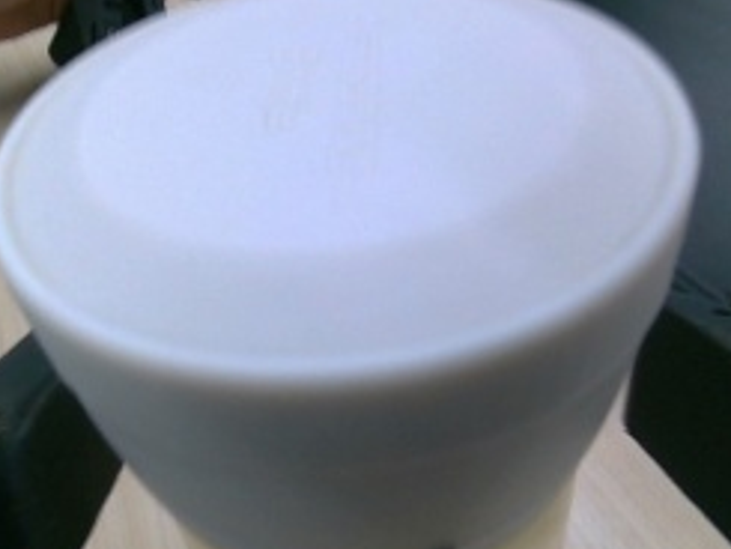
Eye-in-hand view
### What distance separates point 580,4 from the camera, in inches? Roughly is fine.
13 inches or so.

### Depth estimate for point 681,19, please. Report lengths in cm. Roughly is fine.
That's 32 centimeters.

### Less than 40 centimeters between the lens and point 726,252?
yes

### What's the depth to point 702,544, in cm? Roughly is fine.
Maybe 15 centimeters.

